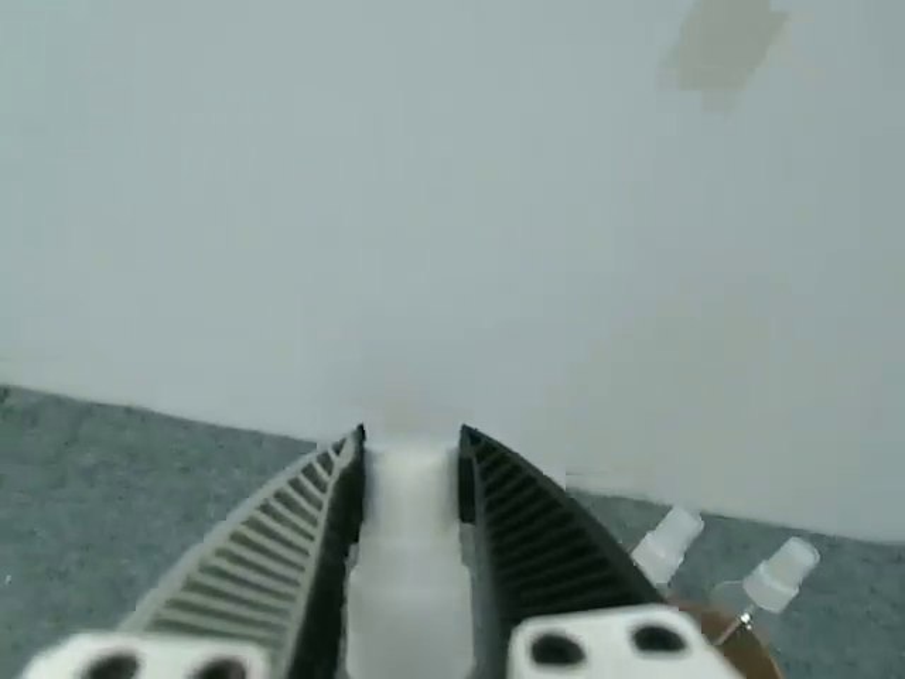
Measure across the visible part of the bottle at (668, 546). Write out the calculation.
True size ~ 2.2 cm
Edge pixels: (647, 535), (684, 555)
Size in the image = sqrt((684 - 647)**2 + (555 - 535)**2) = 42 px
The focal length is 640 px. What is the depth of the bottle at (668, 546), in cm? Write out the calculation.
Depth = focal length * true size / size in the image = 640 * 2.2 / 42 = 33.5 cm
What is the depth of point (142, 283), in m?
0.455
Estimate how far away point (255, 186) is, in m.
0.423
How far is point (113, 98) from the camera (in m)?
0.387
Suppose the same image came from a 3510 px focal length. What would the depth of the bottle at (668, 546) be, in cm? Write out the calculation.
Depth = focal length * true size / size in the image = 3510 * 2.2 / 42 = 183.9 cm
